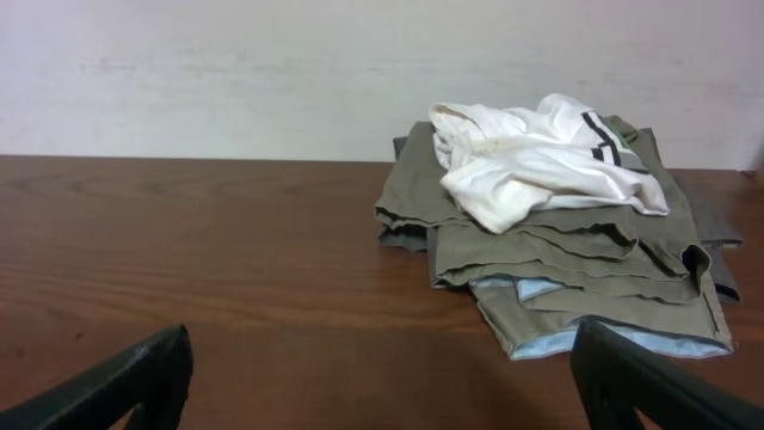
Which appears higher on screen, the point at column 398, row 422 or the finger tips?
In the photo, the finger tips appear higher than the point at column 398, row 422.
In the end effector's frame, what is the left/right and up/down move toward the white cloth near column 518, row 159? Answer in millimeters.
Aligning the claw with the white cloth near column 518, row 159 in the end effector's frame takes 128 millimeters to the right and 33 millimeters down.
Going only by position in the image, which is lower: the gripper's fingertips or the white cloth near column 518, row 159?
In the image, the gripper's fingertips appear lower than the white cloth near column 518, row 159.
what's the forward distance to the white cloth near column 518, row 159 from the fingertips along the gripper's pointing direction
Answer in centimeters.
Approx. 27.7 centimeters.
